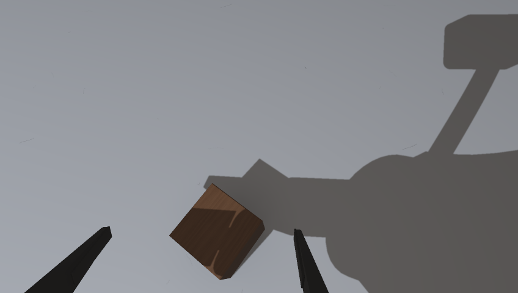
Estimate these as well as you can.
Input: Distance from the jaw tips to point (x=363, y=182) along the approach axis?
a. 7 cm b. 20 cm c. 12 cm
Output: a
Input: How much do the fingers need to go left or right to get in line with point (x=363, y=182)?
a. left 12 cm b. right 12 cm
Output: b
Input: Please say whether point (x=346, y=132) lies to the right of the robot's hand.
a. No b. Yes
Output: b
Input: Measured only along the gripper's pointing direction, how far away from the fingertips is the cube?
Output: 1 cm.
